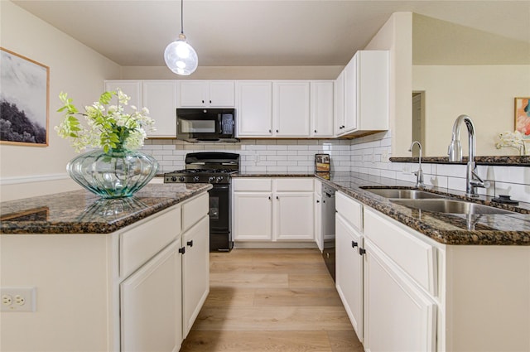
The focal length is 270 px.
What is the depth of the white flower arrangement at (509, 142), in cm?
326.2
